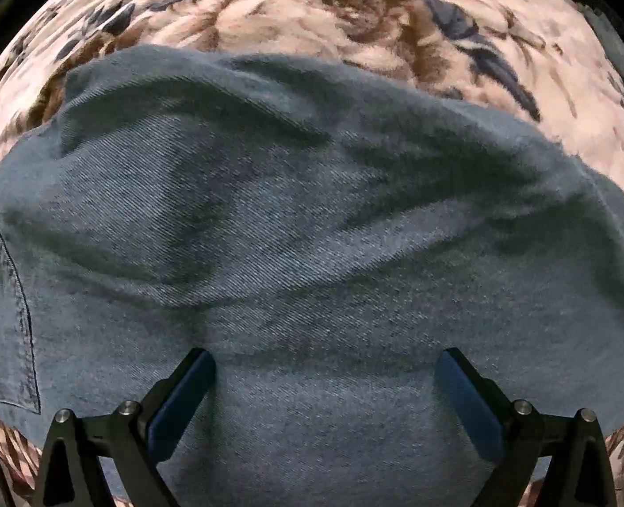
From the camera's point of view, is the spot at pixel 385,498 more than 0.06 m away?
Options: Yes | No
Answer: Yes
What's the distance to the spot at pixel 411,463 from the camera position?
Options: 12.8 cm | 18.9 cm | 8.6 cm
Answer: 8.6 cm
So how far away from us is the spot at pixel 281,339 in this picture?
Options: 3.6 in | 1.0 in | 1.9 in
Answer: 3.6 in
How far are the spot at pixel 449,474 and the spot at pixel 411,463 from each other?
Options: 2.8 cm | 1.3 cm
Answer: 2.8 cm
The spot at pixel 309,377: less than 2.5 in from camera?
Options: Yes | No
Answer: No
